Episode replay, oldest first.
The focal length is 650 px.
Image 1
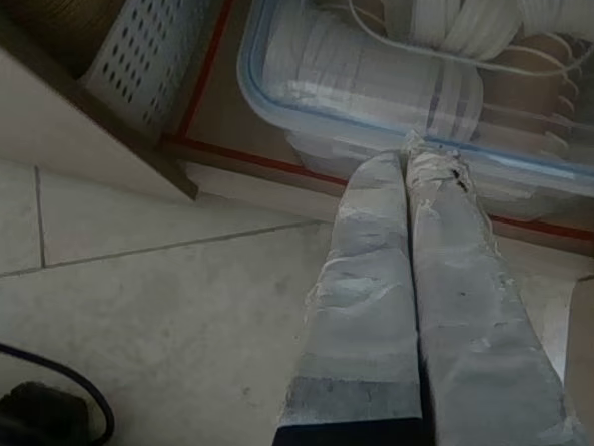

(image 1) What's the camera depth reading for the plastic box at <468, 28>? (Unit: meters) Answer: 0.457
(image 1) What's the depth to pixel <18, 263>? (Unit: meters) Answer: 0.760
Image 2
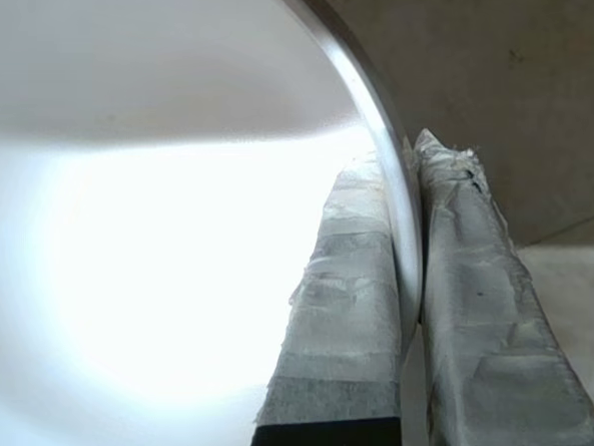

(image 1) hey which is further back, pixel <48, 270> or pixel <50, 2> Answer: pixel <48, 270>
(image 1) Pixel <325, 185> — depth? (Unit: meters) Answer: 0.636
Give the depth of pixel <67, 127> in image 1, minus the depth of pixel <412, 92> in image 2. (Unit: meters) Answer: -0.212
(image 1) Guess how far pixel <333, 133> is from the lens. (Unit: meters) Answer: 0.454
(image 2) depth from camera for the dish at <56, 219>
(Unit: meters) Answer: 0.162
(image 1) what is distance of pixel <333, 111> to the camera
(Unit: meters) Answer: 0.449
